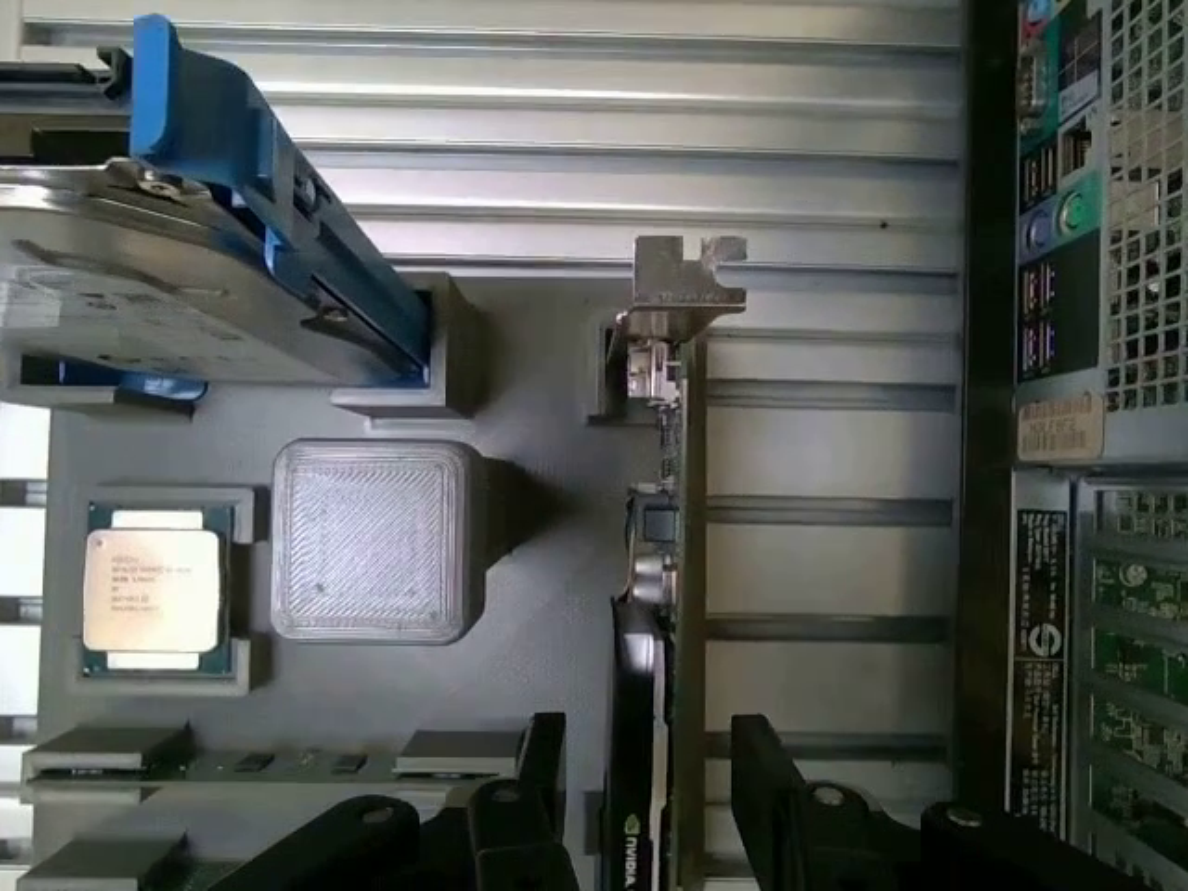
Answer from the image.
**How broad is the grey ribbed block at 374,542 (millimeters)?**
29 mm

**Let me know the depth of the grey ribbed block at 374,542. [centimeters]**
9.8 cm

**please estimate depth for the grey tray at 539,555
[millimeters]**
238 mm

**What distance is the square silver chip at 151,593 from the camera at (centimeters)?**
21.9 cm

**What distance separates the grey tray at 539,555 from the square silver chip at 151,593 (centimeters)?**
11.8 cm

